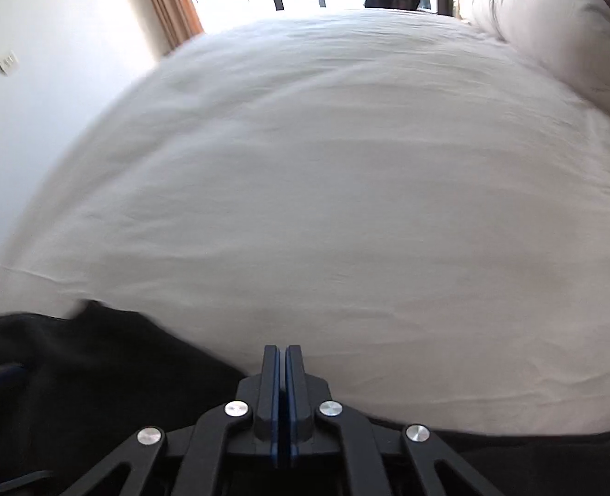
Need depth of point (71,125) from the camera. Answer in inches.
37.8
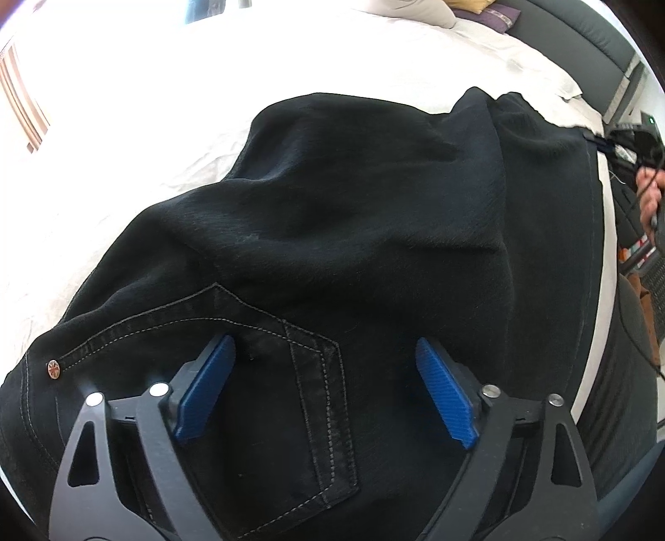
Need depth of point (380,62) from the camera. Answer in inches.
12.6
